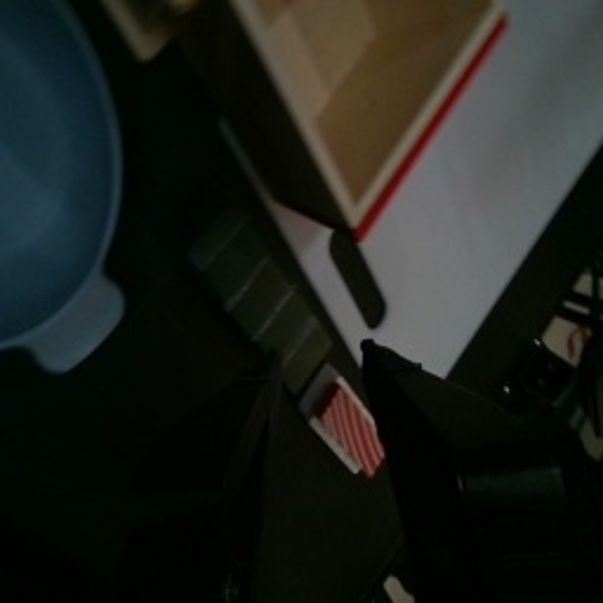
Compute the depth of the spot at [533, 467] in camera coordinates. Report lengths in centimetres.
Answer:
The depth is 7.1cm.
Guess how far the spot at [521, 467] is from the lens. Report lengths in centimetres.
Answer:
Depth: 7.1cm.
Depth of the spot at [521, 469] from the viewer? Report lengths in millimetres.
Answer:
Depth: 71mm.
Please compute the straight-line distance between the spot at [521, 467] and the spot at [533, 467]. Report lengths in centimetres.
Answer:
About 0.2cm apart.
